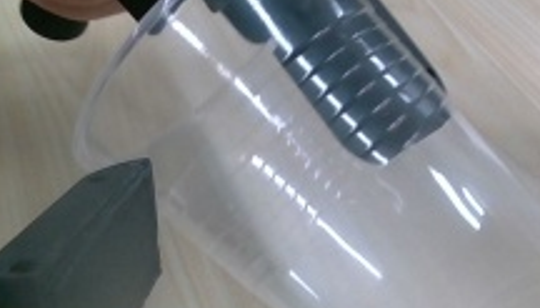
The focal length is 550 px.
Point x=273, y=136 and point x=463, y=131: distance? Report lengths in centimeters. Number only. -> 4.6
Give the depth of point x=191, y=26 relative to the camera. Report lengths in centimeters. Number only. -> 10.6
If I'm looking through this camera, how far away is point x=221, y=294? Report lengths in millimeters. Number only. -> 188
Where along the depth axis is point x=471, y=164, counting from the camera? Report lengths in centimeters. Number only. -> 11.6
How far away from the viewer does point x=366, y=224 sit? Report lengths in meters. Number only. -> 0.113
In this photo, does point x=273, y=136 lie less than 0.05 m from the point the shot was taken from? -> no
